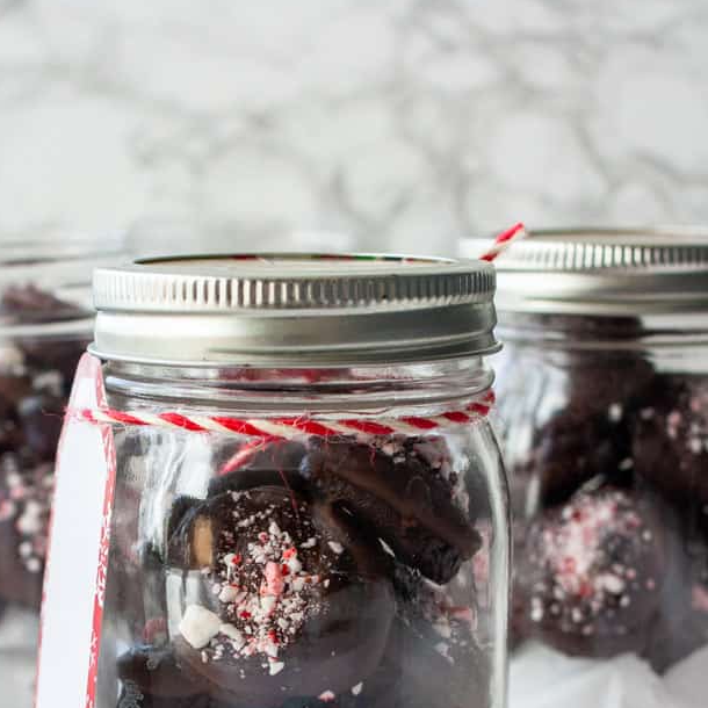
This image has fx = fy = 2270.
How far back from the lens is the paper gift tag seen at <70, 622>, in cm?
51.4 cm
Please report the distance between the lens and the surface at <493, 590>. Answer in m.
0.534 m
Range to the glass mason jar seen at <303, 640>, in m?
0.489 m
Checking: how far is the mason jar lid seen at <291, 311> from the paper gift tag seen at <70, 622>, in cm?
9.2 cm
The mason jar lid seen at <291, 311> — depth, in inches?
18.6 in
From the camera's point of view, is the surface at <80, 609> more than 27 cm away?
yes
